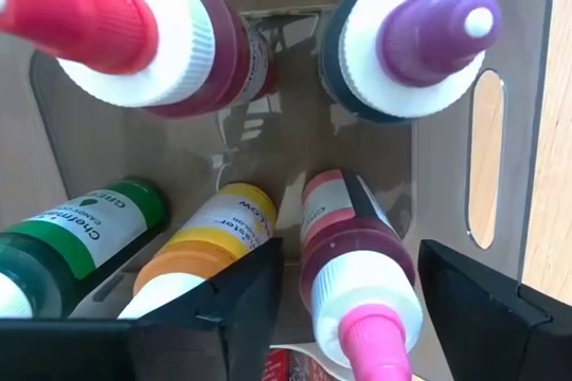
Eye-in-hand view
If the image were rotated 90 degrees clockwise, would the red-capped bottle seen at (171, 57) be above or below the pink cap seen at (371, 326)?
a: above b: below
a
Is the list [the pink cap seen at (371, 326), the red-capped bottle seen at (171, 57)] already sorted by image x from largest to smallest, with x growing rightward?
a: yes b: no
a
